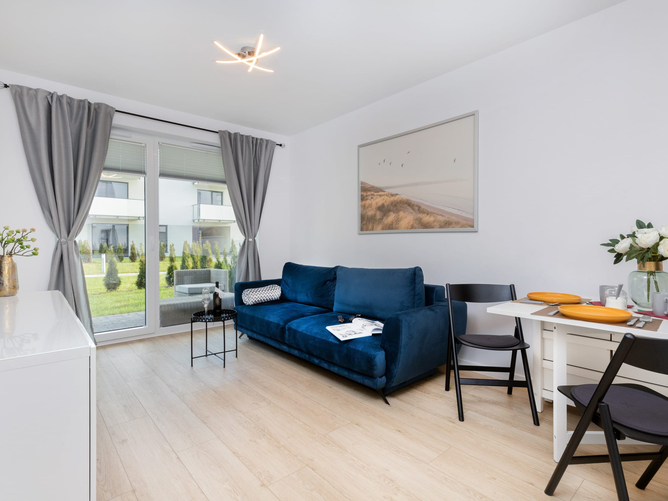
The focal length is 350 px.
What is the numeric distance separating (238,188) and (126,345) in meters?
2.33

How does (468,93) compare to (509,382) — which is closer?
(509,382)

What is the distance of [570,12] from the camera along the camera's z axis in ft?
8.23

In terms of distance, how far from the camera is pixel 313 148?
487 centimetres

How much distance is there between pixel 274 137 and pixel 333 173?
1300 mm

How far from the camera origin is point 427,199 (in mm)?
3487

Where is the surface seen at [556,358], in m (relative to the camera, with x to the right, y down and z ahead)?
(1.17, 0.57, 1.89)

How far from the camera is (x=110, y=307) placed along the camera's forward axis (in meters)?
3.83

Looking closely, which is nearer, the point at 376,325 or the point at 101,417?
the point at 101,417

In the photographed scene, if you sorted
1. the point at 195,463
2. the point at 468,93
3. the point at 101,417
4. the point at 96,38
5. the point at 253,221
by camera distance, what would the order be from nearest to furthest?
the point at 195,463 → the point at 101,417 → the point at 96,38 → the point at 468,93 → the point at 253,221

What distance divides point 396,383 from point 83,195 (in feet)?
11.6

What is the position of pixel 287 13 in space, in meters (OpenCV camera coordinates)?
(-0.32, -1.65, 2.38)

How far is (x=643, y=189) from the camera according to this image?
7.79 ft

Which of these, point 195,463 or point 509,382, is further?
point 509,382

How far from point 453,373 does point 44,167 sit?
4.37m

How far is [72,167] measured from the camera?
3351mm

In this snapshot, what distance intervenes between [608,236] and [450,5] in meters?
1.92

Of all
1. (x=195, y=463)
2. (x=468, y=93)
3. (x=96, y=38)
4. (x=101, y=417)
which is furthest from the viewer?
(x=468, y=93)

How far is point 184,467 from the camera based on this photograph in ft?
5.83

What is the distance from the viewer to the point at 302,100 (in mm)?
3908

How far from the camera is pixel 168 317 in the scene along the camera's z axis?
424 cm

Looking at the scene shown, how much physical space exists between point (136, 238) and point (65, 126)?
1311 mm

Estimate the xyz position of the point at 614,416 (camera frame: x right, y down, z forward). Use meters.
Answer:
(1.11, 0.66, 1.42)
